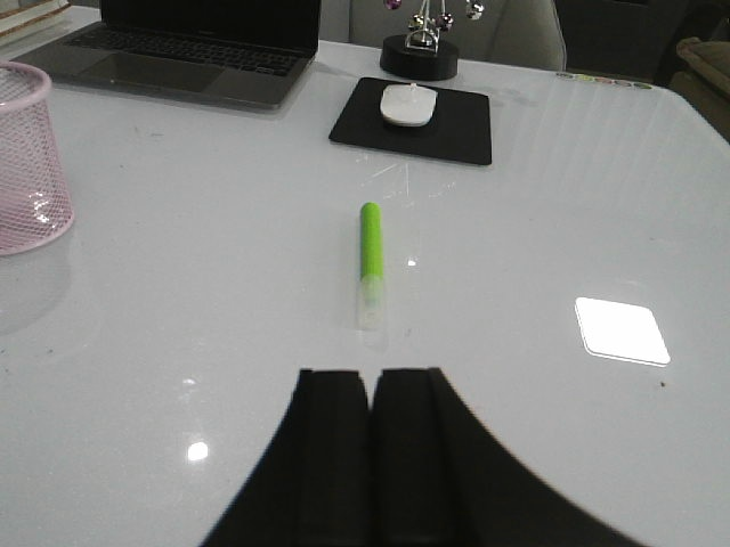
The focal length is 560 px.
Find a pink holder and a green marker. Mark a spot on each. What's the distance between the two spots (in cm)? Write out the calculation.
Pink holder: at (37, 213), depth ≈ 36.8 cm
Green marker: at (371, 301), depth ≈ 36.2 cm
Gap across the image ≈ 22.4 cm
Depth gap = 36.8 - 36.2 = 0.6 cm
Straight-line distance = √(gap across the image² + depth gap²) = √(22.4² + 0.6²) = 22.4 cm
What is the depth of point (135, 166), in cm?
48.0
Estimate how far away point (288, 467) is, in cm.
8.4
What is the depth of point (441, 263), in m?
0.411
